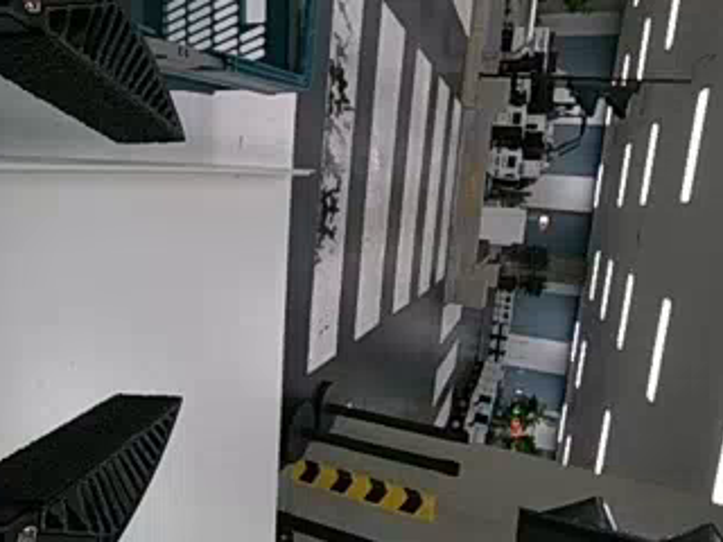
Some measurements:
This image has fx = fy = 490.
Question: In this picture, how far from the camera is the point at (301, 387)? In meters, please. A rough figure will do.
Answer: about 2.70 m

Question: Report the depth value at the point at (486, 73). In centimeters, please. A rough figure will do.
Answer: about 639 cm

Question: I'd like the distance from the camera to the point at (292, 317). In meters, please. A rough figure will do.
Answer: about 2.48 m

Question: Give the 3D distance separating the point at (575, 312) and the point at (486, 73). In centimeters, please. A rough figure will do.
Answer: about 919 cm

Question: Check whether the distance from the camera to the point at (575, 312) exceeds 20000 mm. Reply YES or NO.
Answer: NO

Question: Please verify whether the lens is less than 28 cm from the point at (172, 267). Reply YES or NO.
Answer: NO

